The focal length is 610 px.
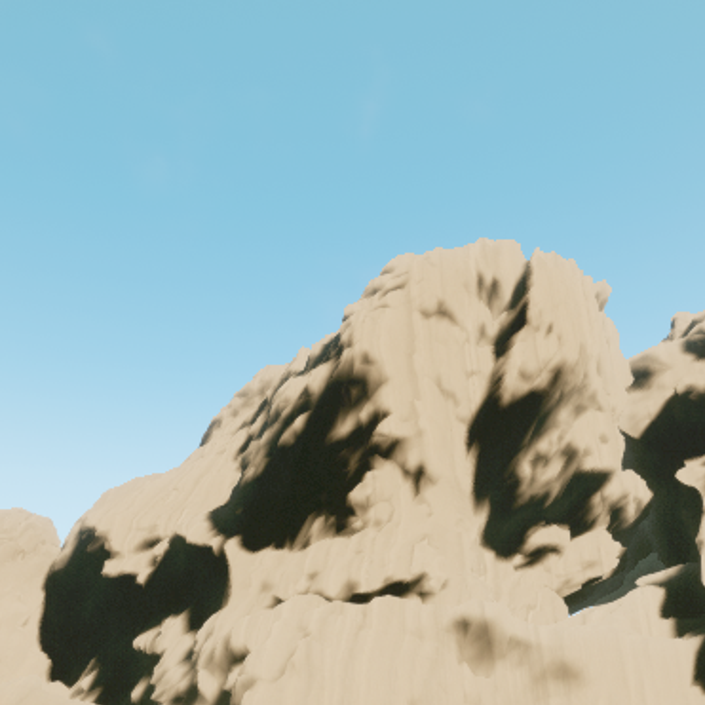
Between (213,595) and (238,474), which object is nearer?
(213,595)

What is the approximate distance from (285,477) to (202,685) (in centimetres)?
1147

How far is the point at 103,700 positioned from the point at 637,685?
99.6ft

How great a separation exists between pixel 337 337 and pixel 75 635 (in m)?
29.8

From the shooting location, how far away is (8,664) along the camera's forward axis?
3869cm

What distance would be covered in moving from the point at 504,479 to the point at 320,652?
16.8 meters

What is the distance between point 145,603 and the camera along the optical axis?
36.9 metres

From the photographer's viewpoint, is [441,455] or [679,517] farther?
[679,517]

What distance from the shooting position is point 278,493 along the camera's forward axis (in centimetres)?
3275

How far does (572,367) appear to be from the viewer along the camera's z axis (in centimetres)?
3399

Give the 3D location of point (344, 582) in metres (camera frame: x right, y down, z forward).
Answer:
(-0.33, 10.14, 25.35)

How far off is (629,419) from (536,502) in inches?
623

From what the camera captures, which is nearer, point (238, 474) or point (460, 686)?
point (460, 686)

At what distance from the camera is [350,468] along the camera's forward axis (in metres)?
30.3

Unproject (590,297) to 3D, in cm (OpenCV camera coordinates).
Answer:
(1368, -284, 3666)

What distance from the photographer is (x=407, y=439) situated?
29.6 m

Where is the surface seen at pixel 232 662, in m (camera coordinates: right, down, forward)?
(-5.15, 13.39, 24.29)

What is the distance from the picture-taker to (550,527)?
36512 mm

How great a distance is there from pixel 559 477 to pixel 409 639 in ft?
56.9

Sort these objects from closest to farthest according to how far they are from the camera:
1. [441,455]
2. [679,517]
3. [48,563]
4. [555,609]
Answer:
[441,455] < [555,609] < [679,517] < [48,563]

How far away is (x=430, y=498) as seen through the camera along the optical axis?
29874 mm

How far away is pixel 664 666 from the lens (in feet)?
73.5

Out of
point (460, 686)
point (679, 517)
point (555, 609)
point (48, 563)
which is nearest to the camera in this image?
point (460, 686)
